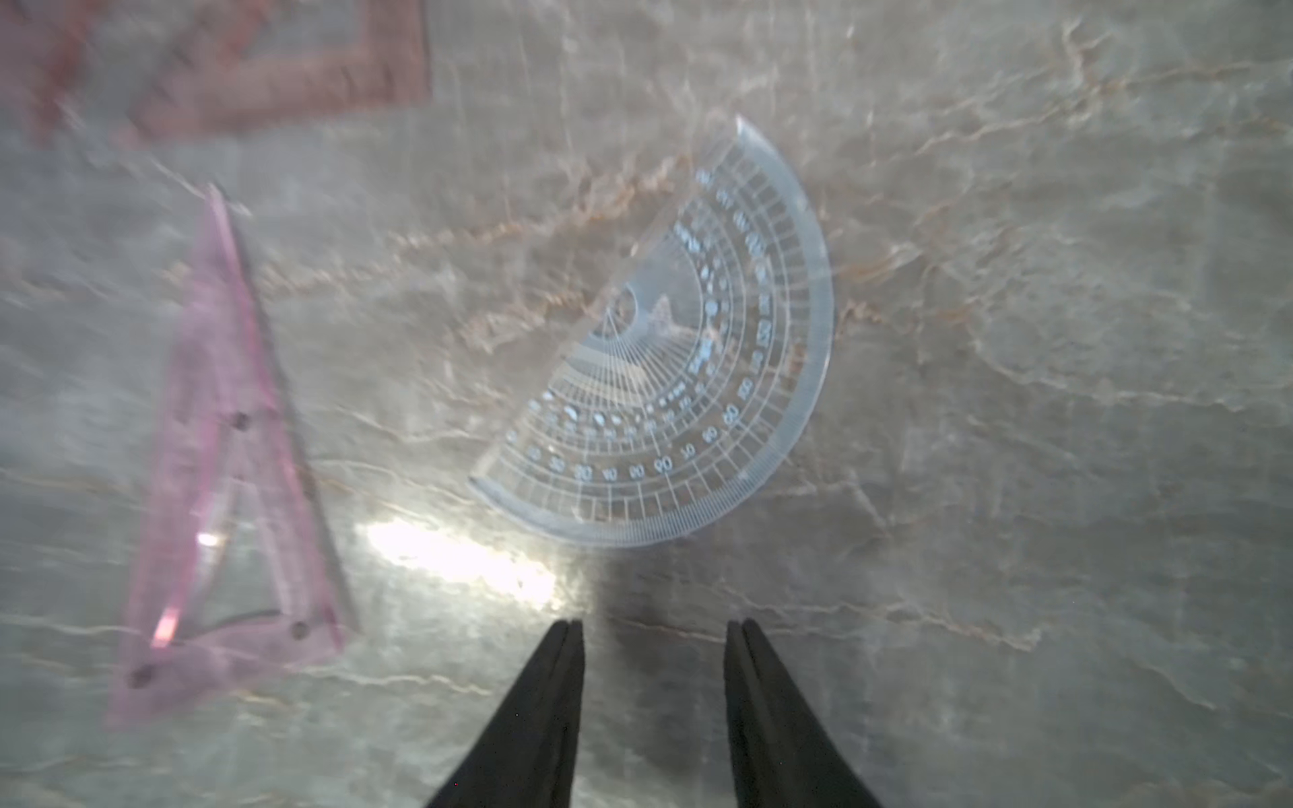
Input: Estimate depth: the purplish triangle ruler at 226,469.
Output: 115 millimetres
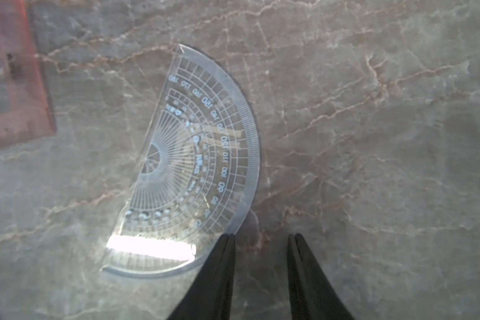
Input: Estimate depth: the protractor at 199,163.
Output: 101 millimetres
